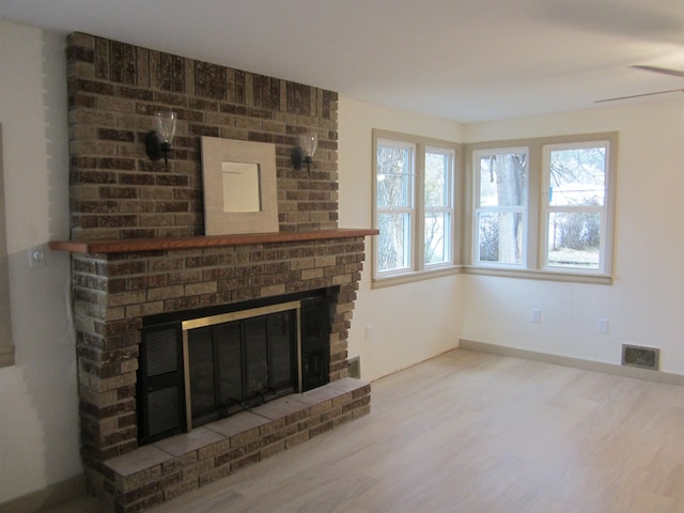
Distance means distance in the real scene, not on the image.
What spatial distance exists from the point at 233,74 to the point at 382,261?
2216 mm

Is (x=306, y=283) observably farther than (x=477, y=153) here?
No

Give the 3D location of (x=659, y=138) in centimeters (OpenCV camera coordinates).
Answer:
(271, -101, 462)

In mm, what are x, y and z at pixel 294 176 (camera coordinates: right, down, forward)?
(-336, -562, 3820)

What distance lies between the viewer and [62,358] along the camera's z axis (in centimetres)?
285

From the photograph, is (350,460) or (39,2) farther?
(350,460)

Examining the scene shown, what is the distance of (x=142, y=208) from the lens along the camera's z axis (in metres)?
2.96

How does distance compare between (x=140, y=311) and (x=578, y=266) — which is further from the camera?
(x=578, y=266)

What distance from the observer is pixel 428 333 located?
548 cm

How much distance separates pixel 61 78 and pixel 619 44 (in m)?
2.93

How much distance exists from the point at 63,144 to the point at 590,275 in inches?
175

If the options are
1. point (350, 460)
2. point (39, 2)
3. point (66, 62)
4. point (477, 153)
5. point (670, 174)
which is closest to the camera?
point (39, 2)

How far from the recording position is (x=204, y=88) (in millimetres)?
3242

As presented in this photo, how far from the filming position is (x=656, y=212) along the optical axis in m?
4.68

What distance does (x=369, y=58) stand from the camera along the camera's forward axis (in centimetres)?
319

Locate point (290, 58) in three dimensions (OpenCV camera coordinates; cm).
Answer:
(-30, -116, 318)

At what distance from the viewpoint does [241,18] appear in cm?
252

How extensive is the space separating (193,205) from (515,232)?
358cm

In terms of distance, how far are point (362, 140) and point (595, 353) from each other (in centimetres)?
295

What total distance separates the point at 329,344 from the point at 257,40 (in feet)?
7.23

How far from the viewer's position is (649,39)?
2820 millimetres

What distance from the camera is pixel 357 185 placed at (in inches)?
177

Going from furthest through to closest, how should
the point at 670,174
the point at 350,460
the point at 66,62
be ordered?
the point at 670,174
the point at 350,460
the point at 66,62
